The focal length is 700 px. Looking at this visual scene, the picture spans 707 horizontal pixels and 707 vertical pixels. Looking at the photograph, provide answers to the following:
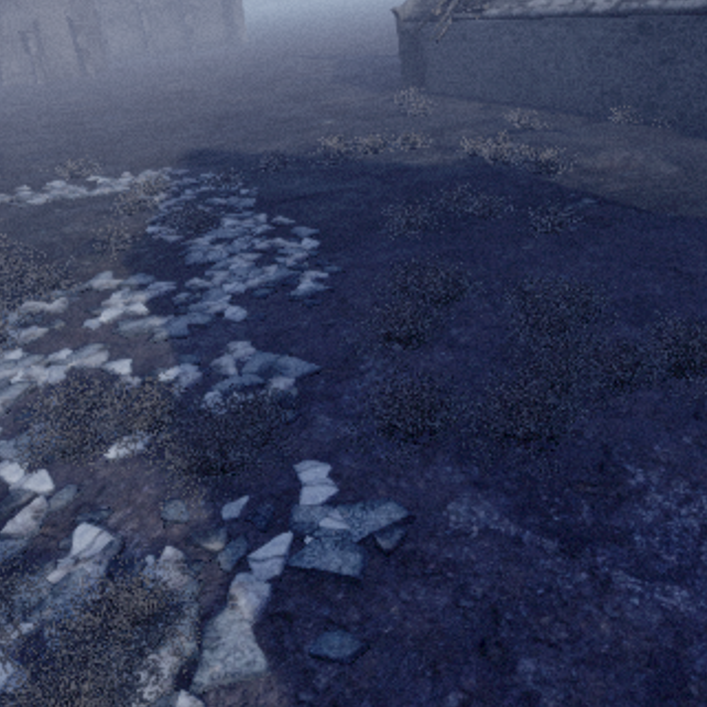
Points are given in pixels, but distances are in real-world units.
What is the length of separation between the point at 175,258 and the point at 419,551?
333 inches

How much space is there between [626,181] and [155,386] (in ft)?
33.7

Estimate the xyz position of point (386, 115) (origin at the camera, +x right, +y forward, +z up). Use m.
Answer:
(1.16, 23.48, 8.31)

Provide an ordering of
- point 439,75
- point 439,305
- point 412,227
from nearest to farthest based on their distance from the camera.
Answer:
point 439,305
point 412,227
point 439,75

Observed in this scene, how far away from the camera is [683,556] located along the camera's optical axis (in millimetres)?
5384

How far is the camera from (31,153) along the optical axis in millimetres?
24594

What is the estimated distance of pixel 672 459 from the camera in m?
6.32

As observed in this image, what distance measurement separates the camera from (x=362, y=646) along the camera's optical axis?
16.5ft

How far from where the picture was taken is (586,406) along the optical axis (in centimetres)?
716

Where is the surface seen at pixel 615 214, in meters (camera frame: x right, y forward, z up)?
(4.59, 12.01, 2.47)

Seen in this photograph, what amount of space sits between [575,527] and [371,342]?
381cm

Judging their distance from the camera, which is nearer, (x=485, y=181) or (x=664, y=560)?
(x=664, y=560)

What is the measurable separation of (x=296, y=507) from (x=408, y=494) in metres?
0.98

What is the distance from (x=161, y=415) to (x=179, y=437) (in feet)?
2.08

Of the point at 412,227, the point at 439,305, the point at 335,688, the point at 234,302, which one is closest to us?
the point at 335,688

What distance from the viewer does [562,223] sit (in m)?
11.3

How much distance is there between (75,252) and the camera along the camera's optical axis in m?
13.6

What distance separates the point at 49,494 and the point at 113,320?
158 inches

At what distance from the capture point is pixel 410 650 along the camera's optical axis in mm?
4998

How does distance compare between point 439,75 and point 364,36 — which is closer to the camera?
point 439,75

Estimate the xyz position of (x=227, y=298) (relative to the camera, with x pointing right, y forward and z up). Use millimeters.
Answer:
(-1851, 10466, 875)

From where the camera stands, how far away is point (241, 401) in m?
7.43
